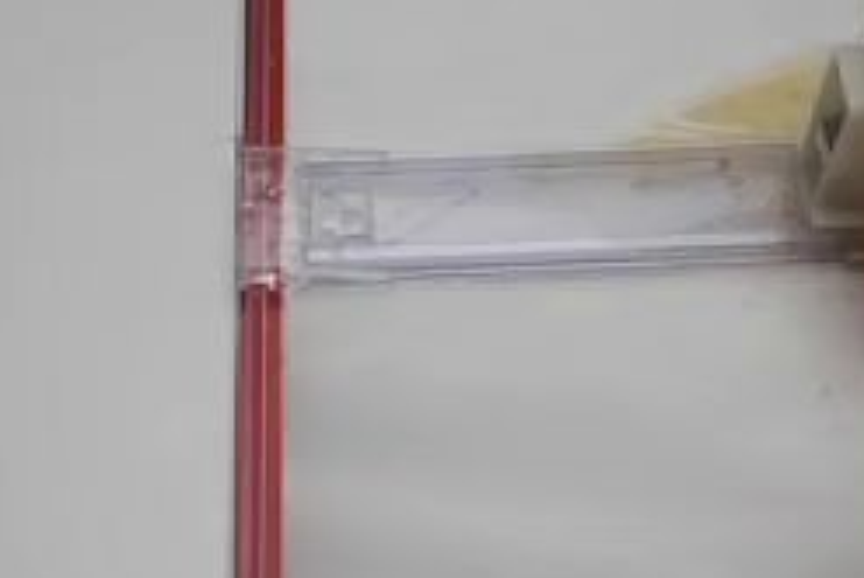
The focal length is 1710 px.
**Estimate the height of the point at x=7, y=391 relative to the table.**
0.0cm

